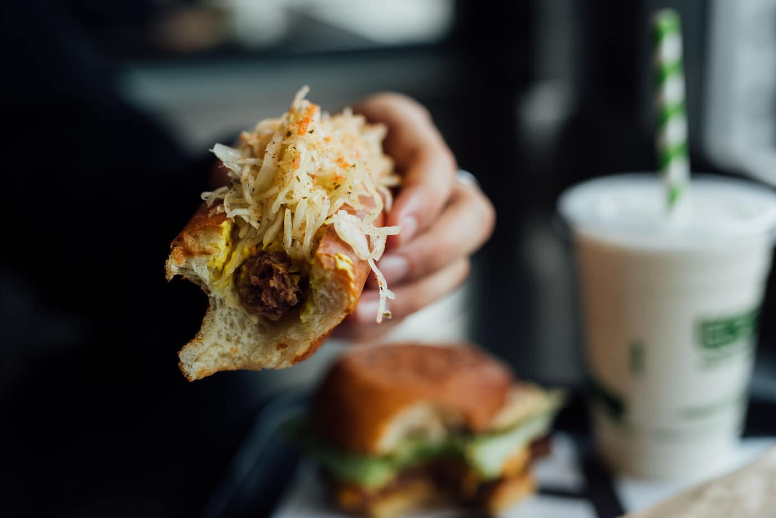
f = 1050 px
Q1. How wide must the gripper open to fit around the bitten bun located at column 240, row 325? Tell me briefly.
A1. That'd be about 6.0 cm.

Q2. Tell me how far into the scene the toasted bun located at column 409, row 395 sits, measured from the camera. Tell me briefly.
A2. 50.9 cm from the camera.

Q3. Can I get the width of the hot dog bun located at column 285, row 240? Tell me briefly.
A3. Around 6.7 cm across.

